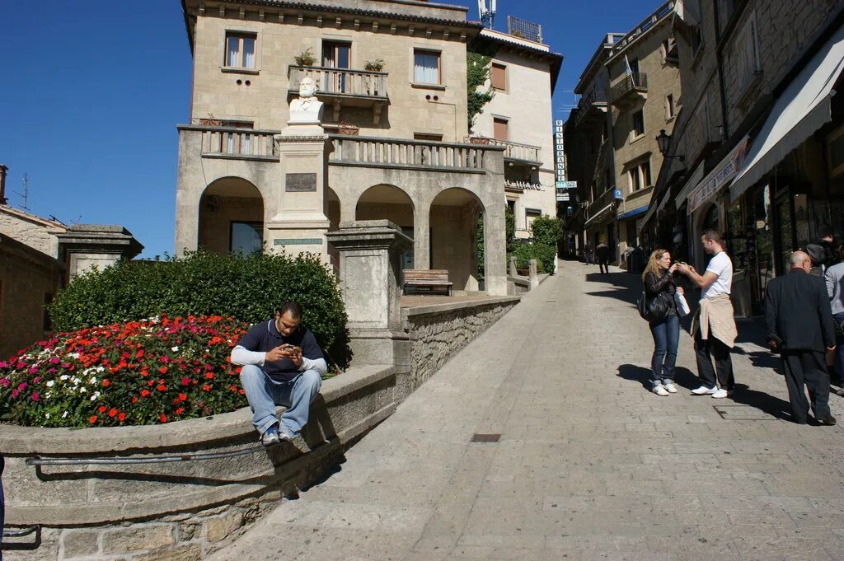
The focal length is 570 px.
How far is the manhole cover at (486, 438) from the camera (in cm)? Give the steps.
Opposite edges: (471, 438), (500, 438)
Actual size ≈ 29.1 cm
Size in the image = 500 - 471 = 29 px
Distance = focal length × actual size / size in the image = 570 × 29.1 / 29 = 572.0 cm
